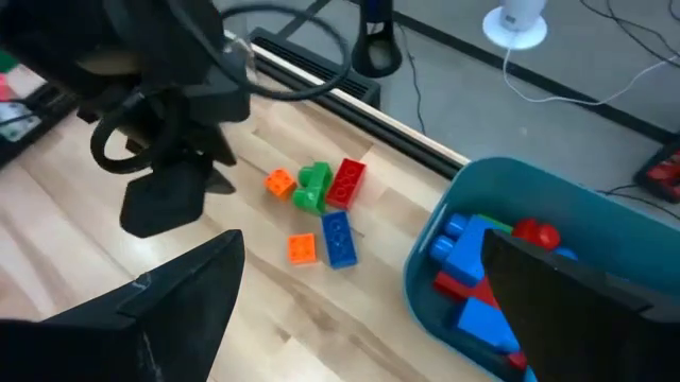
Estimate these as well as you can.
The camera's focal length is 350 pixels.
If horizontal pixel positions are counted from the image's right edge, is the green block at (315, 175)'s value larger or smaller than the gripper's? larger
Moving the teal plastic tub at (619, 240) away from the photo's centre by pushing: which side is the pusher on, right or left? left
